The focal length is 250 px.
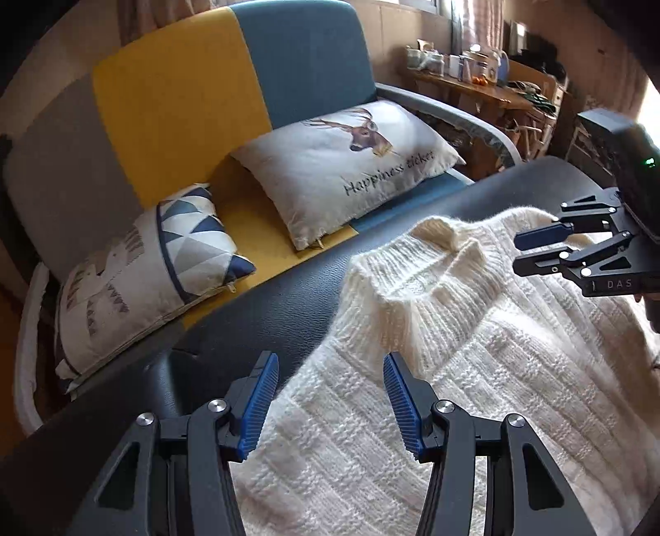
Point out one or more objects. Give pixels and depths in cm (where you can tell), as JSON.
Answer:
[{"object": "triangle-pattern cushion", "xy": [144, 268], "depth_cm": 35.9}, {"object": "cream knitted sweater", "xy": [453, 351], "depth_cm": 15.4}, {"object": "deer cushion", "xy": [351, 164], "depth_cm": 48.1}, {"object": "cluttered wooden table", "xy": [474, 86]}]

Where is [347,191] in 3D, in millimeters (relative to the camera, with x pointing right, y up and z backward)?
(35, 196, -485)

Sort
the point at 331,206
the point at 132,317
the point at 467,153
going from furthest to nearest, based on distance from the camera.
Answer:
the point at 467,153, the point at 331,206, the point at 132,317

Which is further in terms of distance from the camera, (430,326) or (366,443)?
(430,326)

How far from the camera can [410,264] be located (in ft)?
0.637

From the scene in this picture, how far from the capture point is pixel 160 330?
38.0 centimetres

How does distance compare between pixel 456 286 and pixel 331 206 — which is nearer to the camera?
pixel 456 286

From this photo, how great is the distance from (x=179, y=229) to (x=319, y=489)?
45.5 centimetres

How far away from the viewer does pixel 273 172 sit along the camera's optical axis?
0.482 m

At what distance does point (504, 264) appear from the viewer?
7.46 inches

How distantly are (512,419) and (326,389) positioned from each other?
0.352ft

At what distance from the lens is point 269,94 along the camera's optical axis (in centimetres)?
48.7

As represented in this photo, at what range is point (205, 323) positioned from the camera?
8.04 inches

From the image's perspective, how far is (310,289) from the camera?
211 millimetres

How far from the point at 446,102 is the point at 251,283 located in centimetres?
137.6

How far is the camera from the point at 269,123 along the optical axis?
539 mm

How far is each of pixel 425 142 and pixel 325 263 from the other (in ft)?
1.729

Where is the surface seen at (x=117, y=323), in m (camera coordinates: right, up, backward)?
(-0.374, -0.061, -0.328)
